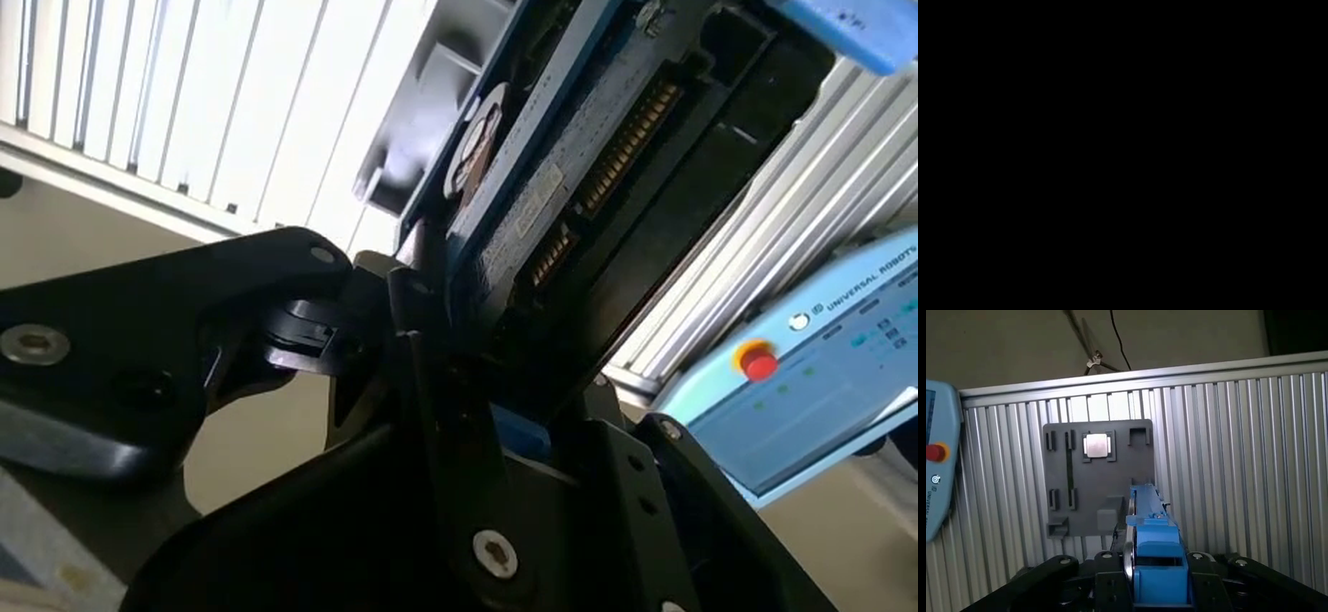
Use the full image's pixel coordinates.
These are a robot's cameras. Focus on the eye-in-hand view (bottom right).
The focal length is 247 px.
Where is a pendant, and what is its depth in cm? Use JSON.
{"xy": [937, 468], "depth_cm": 43.5}
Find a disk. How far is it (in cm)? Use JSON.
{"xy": [1128, 557], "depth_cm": 10.3}
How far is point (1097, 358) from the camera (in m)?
0.924
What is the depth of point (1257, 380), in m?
0.459
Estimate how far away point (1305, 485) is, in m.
0.462
